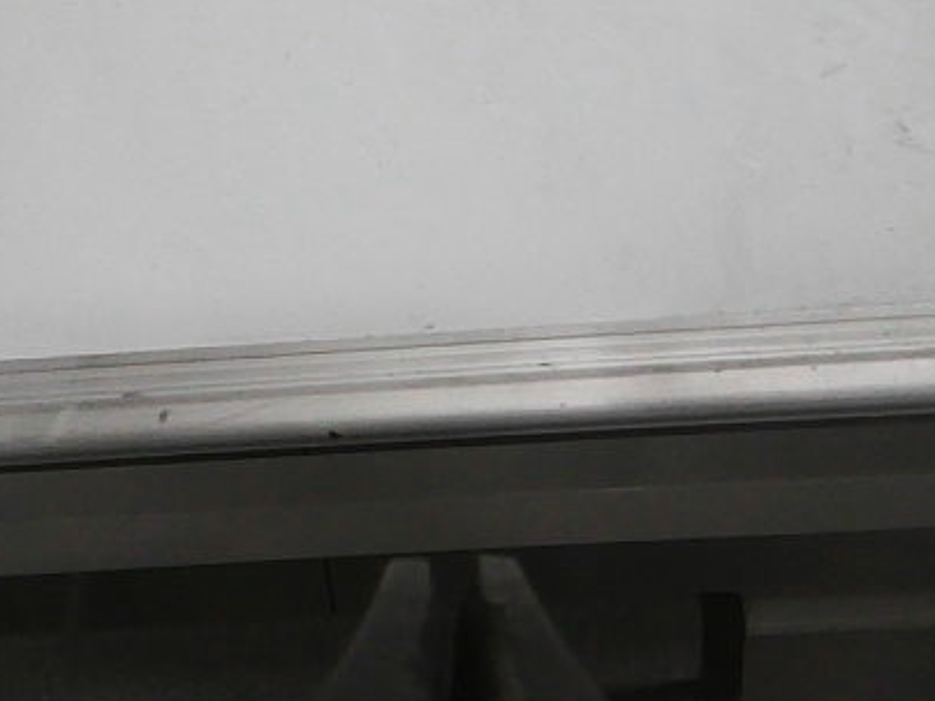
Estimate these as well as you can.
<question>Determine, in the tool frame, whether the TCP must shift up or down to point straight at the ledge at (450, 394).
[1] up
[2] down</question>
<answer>[2] down</answer>
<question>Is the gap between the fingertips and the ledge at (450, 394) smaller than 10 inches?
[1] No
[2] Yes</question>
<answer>[2] Yes</answer>
